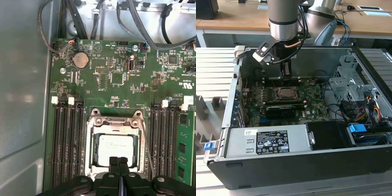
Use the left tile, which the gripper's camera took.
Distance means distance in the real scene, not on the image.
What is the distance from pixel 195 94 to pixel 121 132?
111 mm

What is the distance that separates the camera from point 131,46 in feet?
0.724

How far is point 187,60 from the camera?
0.215 metres

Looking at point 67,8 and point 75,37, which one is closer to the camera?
point 75,37

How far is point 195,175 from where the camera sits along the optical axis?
0.671 ft

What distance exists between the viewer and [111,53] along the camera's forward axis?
22.2 centimetres

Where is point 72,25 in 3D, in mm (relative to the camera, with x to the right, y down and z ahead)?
(-37, -104, 241)

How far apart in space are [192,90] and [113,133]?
118 mm

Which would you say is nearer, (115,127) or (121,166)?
(121,166)

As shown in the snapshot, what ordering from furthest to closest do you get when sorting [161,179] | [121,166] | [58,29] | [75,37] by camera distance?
[58,29] → [75,37] → [121,166] → [161,179]

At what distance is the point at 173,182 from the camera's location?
0.100 m

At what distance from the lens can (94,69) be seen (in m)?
0.222

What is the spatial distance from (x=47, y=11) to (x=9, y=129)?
148 mm

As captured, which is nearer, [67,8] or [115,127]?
[115,127]

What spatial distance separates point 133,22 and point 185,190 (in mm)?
218

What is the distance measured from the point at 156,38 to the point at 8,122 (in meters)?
0.209

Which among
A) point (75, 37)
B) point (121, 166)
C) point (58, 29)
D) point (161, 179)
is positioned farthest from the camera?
point (58, 29)

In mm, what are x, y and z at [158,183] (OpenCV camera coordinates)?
(38, 54, 101)

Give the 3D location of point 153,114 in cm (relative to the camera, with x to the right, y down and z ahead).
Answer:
(7.2, 2.2, 21.0)

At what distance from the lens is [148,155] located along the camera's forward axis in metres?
0.209

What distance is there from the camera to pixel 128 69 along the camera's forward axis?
210 mm

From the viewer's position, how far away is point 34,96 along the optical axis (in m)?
0.186

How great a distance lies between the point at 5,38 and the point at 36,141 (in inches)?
4.57
